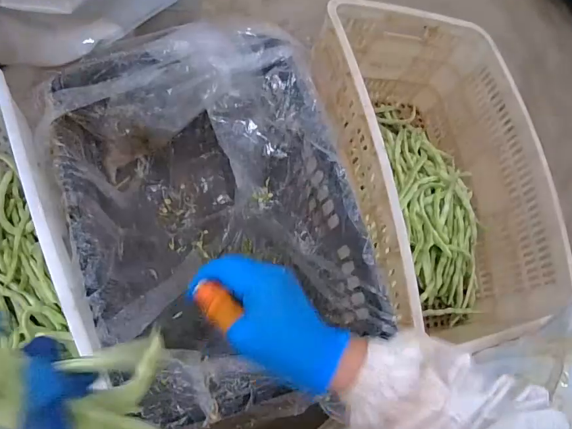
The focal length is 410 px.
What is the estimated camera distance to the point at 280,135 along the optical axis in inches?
23.72

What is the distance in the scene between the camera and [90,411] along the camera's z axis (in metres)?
0.207

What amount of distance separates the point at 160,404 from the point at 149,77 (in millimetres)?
423

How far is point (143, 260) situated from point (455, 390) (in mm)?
445

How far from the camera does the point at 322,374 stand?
0.992 ft

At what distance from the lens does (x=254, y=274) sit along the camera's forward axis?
32.1 cm

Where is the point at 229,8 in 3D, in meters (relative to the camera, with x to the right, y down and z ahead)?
(-0.138, -0.611, 1.083)

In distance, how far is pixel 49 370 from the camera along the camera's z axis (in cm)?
19.3

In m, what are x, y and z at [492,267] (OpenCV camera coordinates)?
(0.480, 0.105, 0.843)

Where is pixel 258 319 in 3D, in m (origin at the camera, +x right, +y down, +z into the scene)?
(-0.021, 0.082, 0.310)

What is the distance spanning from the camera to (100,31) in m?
0.647

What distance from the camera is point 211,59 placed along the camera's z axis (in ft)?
1.786

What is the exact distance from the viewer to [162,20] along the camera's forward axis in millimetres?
678

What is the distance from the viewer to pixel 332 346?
1.008 feet
